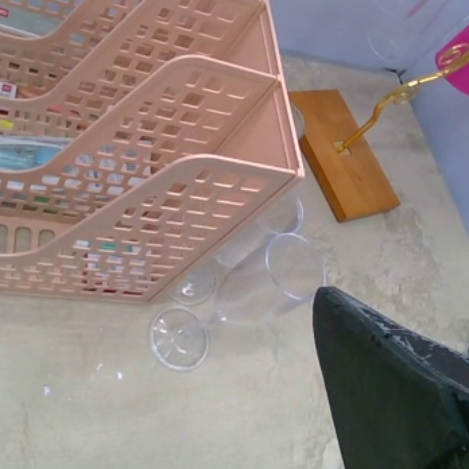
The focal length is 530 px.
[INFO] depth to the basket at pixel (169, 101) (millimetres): 389
